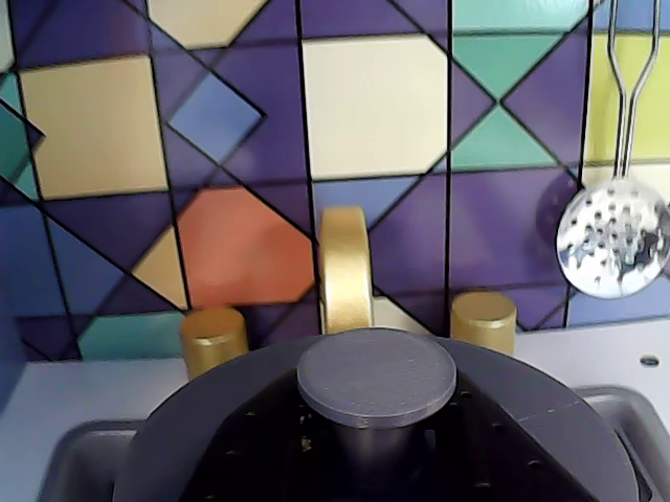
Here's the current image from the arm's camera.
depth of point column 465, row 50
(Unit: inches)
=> ~10.5 in
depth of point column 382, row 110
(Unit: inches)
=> ~10.9 in
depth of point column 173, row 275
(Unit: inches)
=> ~12.2 in
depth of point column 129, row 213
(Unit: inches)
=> ~11.7 in
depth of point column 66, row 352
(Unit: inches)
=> ~13.0 in
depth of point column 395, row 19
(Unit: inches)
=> ~10.3 in
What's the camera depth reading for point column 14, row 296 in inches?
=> ~12.5 in
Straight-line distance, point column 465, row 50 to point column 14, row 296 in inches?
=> ~9.3 in
